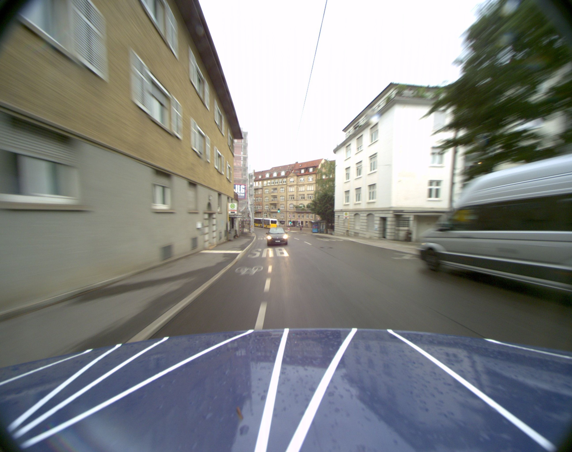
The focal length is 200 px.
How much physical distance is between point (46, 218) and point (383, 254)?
12.6 meters

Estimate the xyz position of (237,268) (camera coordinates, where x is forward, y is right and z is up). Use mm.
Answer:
(8369, -2066, -1681)

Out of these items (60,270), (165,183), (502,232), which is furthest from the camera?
(165,183)

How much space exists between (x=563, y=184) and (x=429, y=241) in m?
3.34

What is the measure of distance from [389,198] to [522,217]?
55.7 ft

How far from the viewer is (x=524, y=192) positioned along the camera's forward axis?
4.37m

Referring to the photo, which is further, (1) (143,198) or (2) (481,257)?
(1) (143,198)

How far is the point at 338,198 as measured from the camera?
33758 millimetres

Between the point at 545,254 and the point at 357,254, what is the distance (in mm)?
7503

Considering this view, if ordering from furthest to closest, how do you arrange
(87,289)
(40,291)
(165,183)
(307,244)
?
(307,244) → (165,183) → (87,289) → (40,291)

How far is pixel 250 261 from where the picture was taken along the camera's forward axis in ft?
32.7

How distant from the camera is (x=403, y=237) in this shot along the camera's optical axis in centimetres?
2024

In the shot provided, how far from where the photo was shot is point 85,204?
4.43 m

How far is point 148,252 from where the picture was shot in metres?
6.60

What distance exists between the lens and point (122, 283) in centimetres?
536

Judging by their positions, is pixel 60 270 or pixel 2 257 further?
pixel 60 270

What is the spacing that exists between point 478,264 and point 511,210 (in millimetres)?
1511

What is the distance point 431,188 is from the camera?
2019 centimetres

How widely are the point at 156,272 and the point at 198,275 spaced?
1.50 m

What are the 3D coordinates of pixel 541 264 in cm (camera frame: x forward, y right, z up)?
(395, 502, -71)

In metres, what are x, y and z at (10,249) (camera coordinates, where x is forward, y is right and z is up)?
(3.20, -4.40, -0.33)

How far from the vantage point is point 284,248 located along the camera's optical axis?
1468cm
